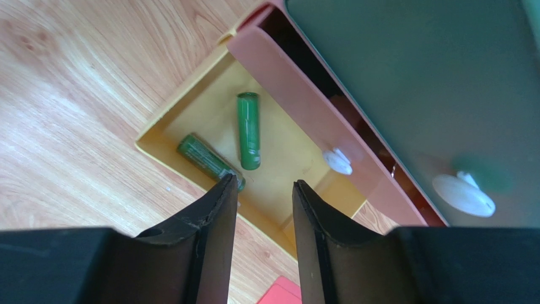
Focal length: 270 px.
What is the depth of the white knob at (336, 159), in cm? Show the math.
True size ≈ 2.1 cm
Opposite edges: (328, 150), (349, 174)
Apparent size = √((349 - 328)² + (174 - 150)²) = 32 px
Depth = focal length · true size / apparent size = 270 · 2.1 / 32 = 17.7 cm
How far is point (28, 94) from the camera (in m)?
0.194
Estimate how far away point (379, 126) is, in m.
0.120
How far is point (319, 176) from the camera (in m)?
0.298
